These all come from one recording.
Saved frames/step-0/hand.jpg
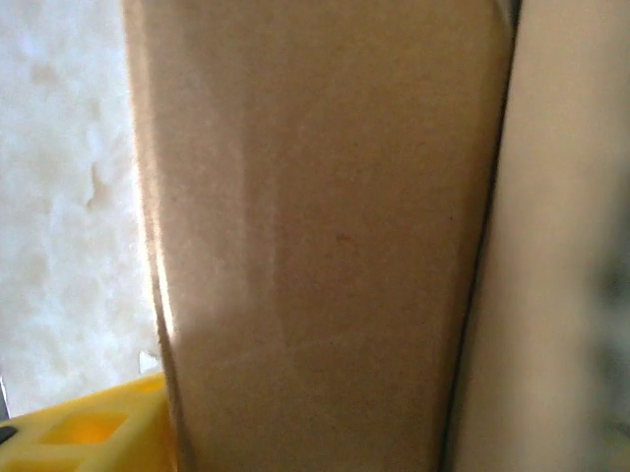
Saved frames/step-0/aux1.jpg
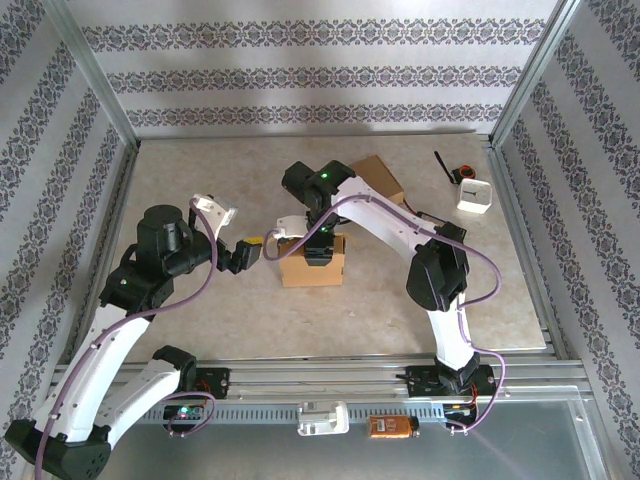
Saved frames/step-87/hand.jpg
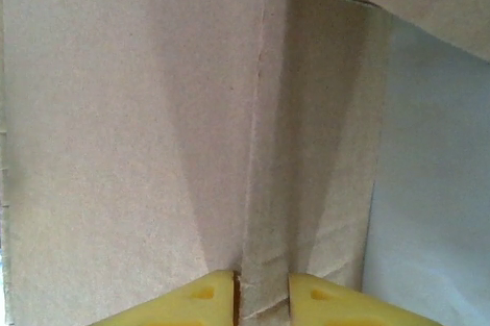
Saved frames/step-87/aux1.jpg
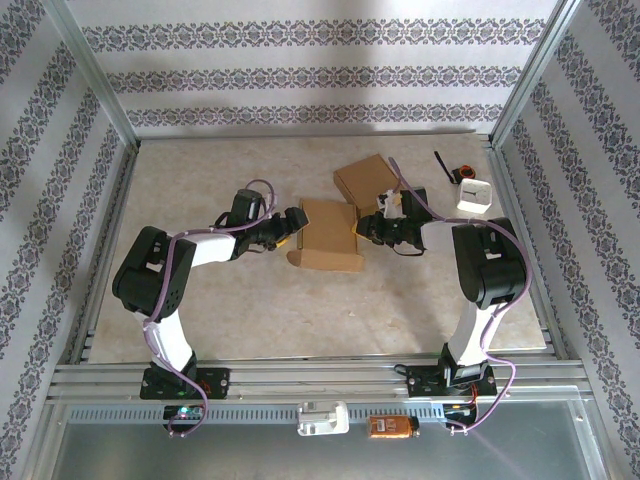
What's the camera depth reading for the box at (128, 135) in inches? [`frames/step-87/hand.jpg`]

Estimated at 4.6in.

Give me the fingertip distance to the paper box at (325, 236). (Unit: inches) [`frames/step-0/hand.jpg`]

approx 2.0in

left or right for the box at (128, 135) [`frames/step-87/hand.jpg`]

Left for the box at (128, 135).

